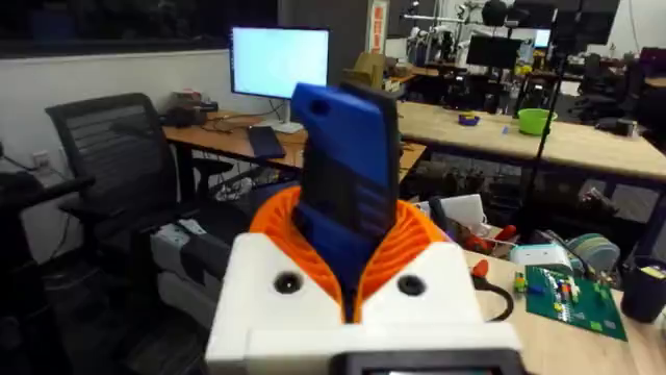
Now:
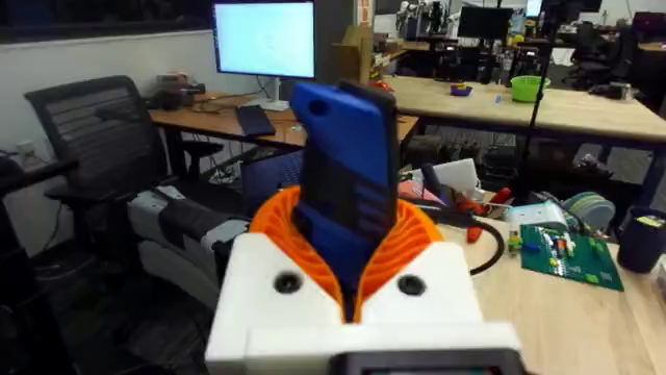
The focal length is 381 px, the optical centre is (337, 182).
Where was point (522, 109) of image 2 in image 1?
[529, 142]
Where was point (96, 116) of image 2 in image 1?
[112, 131]
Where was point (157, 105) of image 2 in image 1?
[171, 122]
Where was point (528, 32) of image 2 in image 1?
[536, 63]
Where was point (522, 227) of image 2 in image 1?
[528, 268]
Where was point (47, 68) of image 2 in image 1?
[67, 82]
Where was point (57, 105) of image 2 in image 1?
[76, 120]
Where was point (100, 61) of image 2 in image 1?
[118, 77]
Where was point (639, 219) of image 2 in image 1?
[643, 269]
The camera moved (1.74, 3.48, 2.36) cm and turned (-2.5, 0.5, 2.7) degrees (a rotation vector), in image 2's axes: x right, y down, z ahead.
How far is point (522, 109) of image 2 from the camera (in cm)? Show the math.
In image 1: (529, 142)
Lens distortion: small
Corrected for the turn = (529, 142) rotated by (2.5, -0.5, -2.7) degrees = (524, 116)
Disparity in y = 116 - 109 = 7 px, too small to triangulate
Depth by eye ≈ 209.4 cm
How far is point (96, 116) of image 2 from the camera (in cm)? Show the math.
In image 1: (112, 131)
Lens distortion: small
Corrected for the turn = (112, 131) rotated by (2.5, -0.5, -2.7) degrees = (103, 125)
Disparity in y = 125 - 116 = 9 px, too small to triangulate
Depth by eye ≈ 161.2 cm
